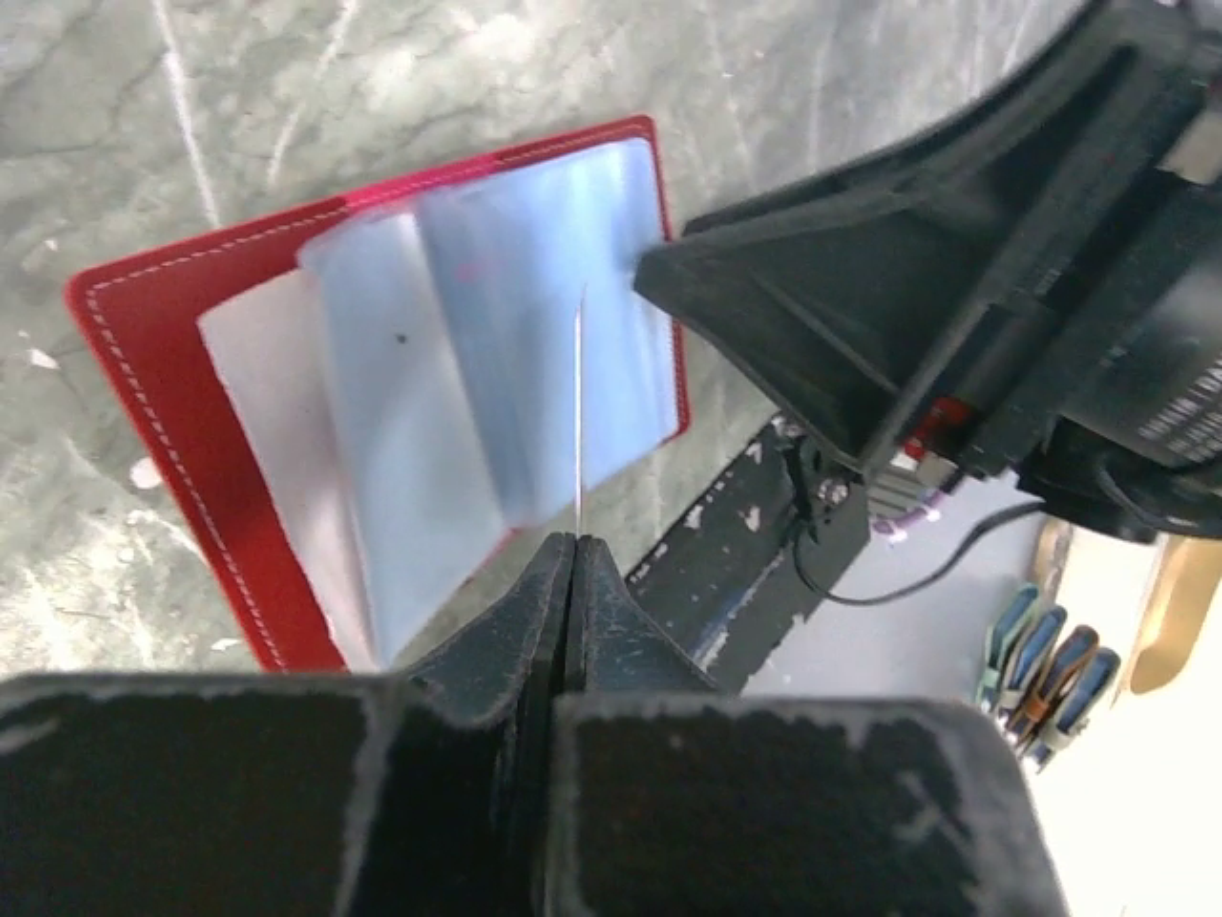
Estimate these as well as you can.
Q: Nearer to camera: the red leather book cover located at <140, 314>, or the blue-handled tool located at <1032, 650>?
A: the red leather book cover
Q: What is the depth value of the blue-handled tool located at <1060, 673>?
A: ~61.8 centimeters
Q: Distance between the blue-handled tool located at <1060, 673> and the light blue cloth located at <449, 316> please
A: ~63.8 centimeters
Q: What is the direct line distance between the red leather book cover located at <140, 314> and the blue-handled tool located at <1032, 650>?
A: ~69.2 centimeters
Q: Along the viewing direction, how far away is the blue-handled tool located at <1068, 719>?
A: ~60.7 centimeters
